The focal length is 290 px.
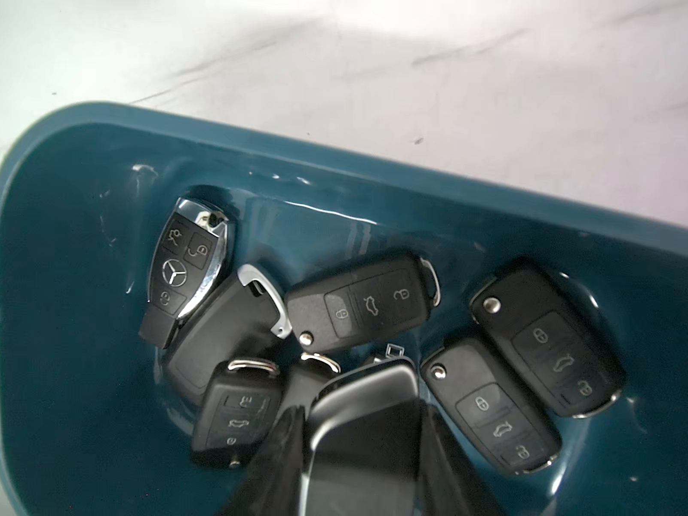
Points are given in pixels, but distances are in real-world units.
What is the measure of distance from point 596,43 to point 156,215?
0.663ft

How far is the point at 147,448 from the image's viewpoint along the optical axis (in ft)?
0.502

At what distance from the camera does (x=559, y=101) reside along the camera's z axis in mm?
114

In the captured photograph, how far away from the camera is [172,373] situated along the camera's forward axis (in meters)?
0.152

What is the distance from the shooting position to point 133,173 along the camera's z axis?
0.404ft

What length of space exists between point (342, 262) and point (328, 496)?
0.278 feet

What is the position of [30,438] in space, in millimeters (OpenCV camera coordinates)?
(-122, 66, 122)

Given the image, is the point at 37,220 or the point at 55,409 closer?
the point at 37,220

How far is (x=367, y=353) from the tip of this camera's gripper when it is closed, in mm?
48

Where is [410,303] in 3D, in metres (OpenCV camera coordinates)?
(0.029, 0.018, 0.121)

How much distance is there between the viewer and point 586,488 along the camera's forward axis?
0.399 ft

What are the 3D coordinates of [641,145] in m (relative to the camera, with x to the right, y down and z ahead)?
(0.120, -0.042, 0.109)

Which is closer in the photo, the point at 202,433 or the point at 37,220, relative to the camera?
the point at 37,220

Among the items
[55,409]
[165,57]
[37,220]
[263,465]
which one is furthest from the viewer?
[165,57]

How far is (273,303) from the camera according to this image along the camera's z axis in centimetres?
14.0

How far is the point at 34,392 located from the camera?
0.121 m

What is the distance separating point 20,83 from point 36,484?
0.629 feet

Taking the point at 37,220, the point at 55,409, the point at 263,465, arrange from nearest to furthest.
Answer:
the point at 263,465 < the point at 37,220 < the point at 55,409

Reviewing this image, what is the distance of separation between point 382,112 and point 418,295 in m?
0.078

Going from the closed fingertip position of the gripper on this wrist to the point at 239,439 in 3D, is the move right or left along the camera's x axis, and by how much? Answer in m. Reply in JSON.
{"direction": "left", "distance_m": 0.056}

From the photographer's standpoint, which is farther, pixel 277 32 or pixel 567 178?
pixel 277 32

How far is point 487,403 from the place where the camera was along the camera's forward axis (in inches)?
4.67

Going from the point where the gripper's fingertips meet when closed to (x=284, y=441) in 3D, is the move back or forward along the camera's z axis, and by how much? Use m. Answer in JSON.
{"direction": "back", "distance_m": 0.018}

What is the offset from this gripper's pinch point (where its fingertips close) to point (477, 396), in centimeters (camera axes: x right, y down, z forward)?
(5.0, 0.4, 2.5)

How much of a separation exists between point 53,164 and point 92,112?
0.025m

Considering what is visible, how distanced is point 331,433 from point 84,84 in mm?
207

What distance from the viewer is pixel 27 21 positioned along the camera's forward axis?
168mm
